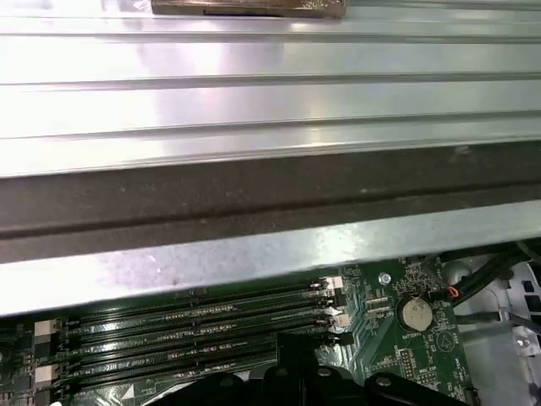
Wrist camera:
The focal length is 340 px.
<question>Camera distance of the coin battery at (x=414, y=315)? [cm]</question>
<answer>20.3</answer>
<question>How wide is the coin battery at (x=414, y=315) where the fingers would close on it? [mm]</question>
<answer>23</answer>
